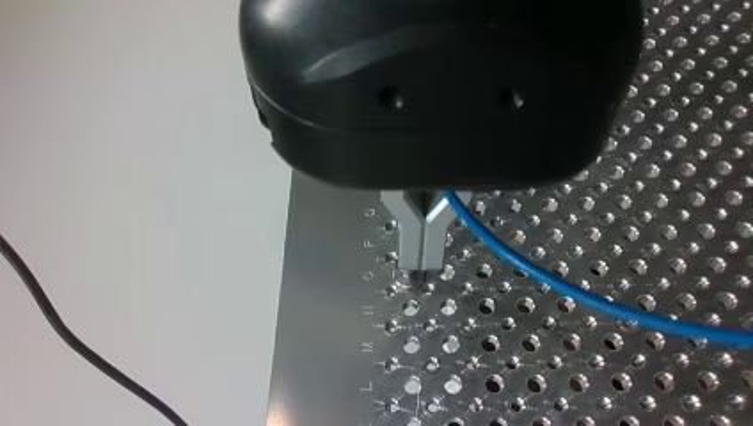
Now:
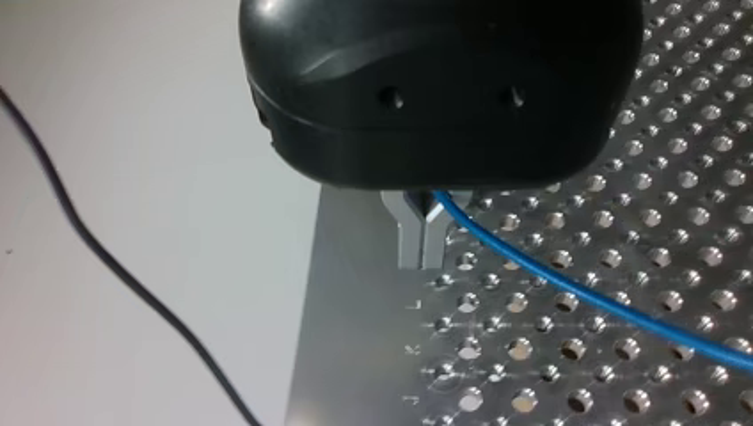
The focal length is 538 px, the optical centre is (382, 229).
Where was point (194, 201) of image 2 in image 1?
[165, 282]
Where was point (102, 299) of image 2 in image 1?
[85, 381]
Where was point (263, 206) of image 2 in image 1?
[230, 288]
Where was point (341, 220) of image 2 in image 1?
[302, 304]
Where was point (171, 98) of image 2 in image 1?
[137, 170]
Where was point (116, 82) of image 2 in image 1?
[81, 150]
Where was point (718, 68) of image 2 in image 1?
[633, 155]
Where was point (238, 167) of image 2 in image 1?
[205, 247]
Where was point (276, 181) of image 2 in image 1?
[241, 262]
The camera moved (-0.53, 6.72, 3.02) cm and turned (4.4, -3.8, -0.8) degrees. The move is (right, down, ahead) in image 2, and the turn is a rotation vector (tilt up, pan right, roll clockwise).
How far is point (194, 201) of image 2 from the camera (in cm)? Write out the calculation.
In image 1: (165, 282)
Lens distortion: small
Without the rotation = (165, 282) rotated by (-4.4, 3.8, 0.8) degrees = (203, 320)
Disparity in y = 320 - 201 = 119 px
Pixels from centre = 320 - 229 = 91 px
Depth = (focal length * move down - pixels from centre * move ahead) / disparity = (538 * 6.72 - 91 * 3.02) / 119 = (3615.36 - 274.82) / 119 = 3340.54 / 119 = 28.1 cm
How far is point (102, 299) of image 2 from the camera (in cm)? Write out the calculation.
In image 1: (85, 381)
Lens distortion: small
Without the rotation = (85, 381) rotated by (-4.4, 3.8, 0.8) degrees = (121, 417)
Disparity in y = 417 - 299 = 118 px
Pixels from centre = 417 - 229 = 188 px
Depth = (focal length * move down - pixels from centre * move ahead) / disparity = (538 * 6.72 - 188 * 3.02) / 118 = (3615.36 - 567.76) / 118 = 3047.6 / 118 = 25.8 cm
